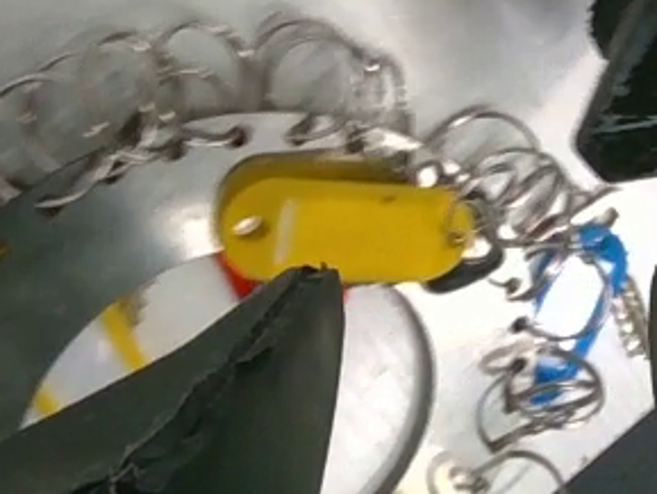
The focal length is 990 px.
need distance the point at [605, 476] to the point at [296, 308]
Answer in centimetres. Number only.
17.0
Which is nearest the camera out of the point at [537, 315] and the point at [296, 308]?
point at [296, 308]
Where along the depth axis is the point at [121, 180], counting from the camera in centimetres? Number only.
18.7
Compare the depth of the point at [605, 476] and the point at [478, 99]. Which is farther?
point at [605, 476]
